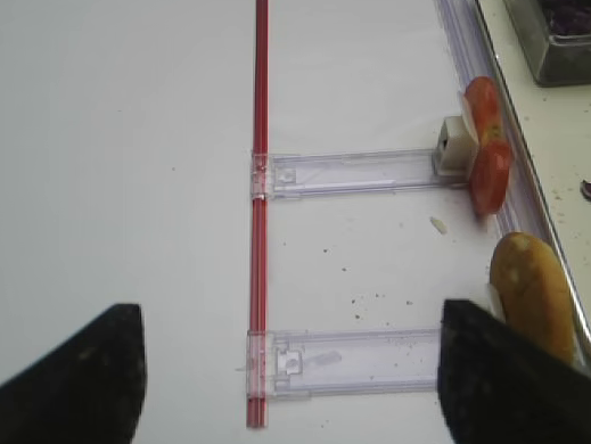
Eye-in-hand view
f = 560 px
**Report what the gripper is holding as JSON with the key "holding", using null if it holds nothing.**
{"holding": null}

**Need depth of pixel (138,30) from the camera.**
20.1 in

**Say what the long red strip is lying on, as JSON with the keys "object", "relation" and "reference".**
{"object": "long red strip", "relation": "on", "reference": "white worktop"}

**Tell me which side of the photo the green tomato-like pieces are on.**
They're red, on the right.

**How far away from the viewer does the white worktop at (95,136) sit?**
17.5 in

